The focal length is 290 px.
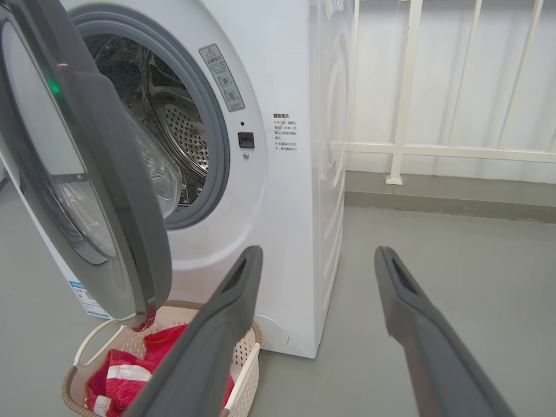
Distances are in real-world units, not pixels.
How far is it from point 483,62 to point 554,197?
0.632m

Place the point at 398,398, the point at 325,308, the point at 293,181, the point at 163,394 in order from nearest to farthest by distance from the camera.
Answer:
the point at 163,394, the point at 293,181, the point at 398,398, the point at 325,308

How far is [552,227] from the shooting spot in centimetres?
100.8

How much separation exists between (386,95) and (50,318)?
4.762 ft

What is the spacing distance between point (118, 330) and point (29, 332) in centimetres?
39.8

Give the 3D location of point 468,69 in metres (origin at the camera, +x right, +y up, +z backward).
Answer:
(0.742, 0.545, -1.063)

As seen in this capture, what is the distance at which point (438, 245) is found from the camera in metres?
0.966

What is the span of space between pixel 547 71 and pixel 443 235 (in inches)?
30.81

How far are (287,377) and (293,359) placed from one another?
43mm

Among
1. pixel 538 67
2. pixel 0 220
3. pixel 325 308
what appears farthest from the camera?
pixel 0 220

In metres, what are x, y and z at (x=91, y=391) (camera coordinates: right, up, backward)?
(-0.318, -0.310, -0.480)

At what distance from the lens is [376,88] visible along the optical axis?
4.197 feet

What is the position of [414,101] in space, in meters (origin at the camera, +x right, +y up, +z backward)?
(0.603, 0.476, -1.232)

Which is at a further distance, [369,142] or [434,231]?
[369,142]

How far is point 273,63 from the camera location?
351mm

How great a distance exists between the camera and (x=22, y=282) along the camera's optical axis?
3.207ft

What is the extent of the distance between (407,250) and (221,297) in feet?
3.268

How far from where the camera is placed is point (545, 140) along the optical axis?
43.28 inches

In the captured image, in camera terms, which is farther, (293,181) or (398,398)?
(398,398)

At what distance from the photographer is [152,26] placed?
1.302 ft

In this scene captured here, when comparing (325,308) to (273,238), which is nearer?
(273,238)

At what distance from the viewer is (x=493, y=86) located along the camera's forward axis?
1.096 meters

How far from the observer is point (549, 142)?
107.7 centimetres
